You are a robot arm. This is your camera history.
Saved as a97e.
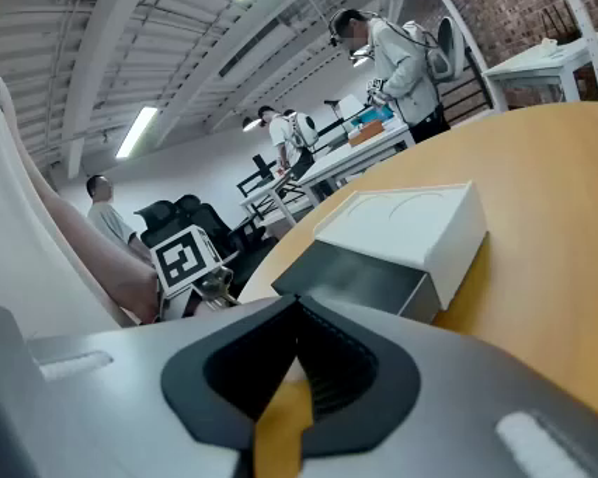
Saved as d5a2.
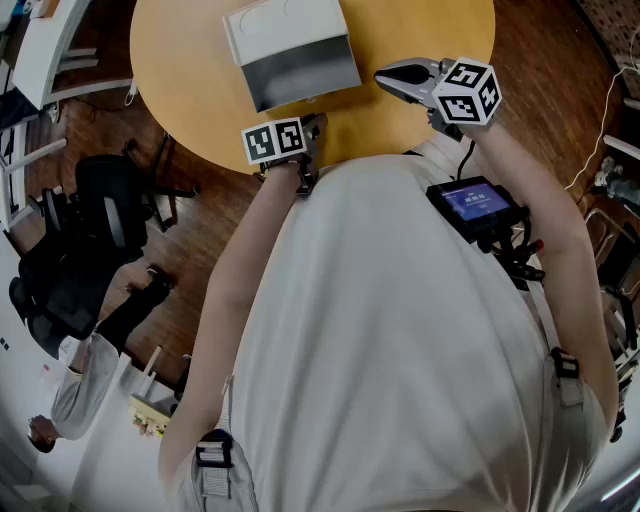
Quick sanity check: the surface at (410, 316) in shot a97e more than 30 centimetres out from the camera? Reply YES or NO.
NO
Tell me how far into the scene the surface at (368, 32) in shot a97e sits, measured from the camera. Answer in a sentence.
Its depth is about 82.7 centimetres.
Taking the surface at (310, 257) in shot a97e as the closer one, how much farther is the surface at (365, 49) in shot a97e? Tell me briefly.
59.5 centimetres more distance.
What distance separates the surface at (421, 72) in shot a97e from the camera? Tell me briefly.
79.9 centimetres, roughly.
